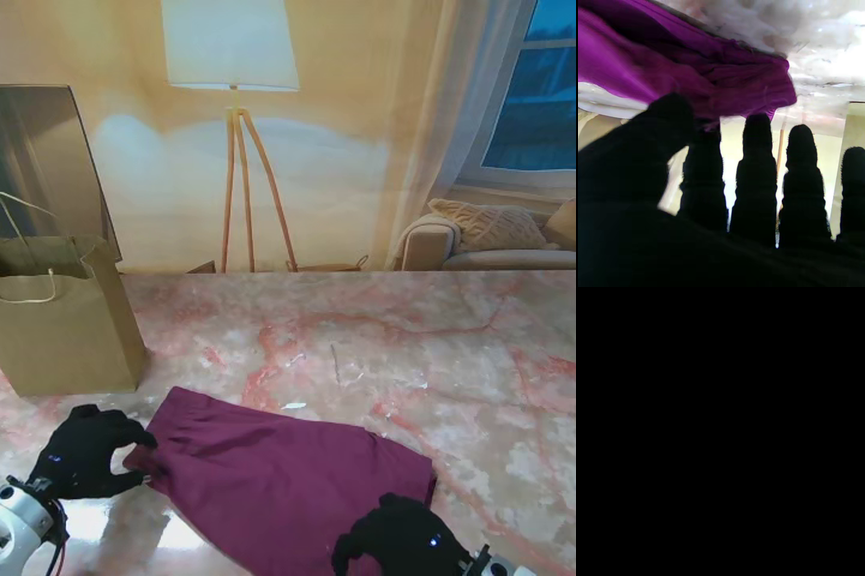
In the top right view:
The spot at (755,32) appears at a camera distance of 124 mm.
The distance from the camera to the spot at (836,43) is 114 mm.
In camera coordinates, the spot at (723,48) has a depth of 136 mm.
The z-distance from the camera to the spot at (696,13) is 121 mm.
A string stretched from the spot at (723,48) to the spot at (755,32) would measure 22 mm.
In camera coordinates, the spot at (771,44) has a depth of 130 mm.
